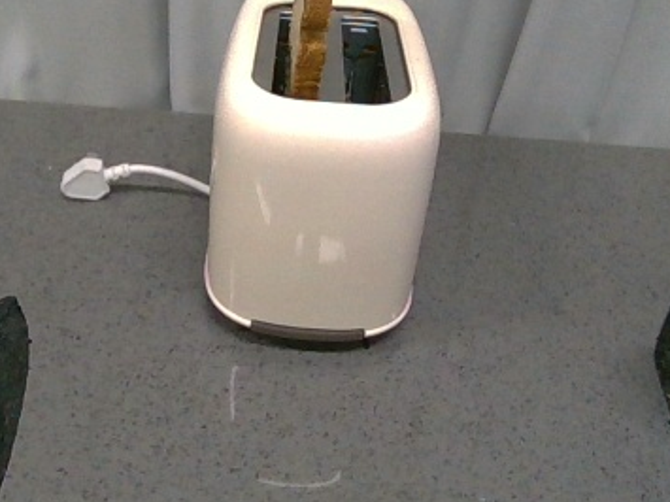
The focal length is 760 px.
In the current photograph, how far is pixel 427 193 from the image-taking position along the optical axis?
443 mm

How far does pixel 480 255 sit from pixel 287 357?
0.187 m

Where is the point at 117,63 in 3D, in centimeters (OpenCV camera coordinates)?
(-20.7, -17.9, 69.3)

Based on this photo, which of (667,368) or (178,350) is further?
(178,350)

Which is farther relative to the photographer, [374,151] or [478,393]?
[478,393]

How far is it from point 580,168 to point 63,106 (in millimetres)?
492

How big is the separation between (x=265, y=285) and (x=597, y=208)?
33.7cm

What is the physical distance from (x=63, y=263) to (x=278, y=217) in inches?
7.64

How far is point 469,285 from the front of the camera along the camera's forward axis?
556 mm

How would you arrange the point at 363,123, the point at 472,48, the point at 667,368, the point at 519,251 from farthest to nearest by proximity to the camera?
the point at 472,48 > the point at 519,251 > the point at 363,123 > the point at 667,368

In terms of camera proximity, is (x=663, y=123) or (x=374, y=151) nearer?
(x=374, y=151)

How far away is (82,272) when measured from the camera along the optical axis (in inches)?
20.42

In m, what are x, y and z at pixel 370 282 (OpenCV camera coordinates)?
(0.020, 0.018, 0.454)

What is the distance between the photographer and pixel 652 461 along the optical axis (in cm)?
45.2

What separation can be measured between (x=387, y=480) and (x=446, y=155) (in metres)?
0.360

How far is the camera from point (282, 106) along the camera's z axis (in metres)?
0.393

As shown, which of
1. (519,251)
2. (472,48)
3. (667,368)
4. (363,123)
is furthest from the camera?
(472,48)

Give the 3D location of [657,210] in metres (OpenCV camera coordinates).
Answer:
(0.272, -0.036, 0.663)

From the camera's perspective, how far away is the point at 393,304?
0.480 meters

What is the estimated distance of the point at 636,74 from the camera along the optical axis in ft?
2.306

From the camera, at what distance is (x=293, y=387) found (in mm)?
461

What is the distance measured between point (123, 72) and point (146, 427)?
39.6cm

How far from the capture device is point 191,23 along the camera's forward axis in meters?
0.661
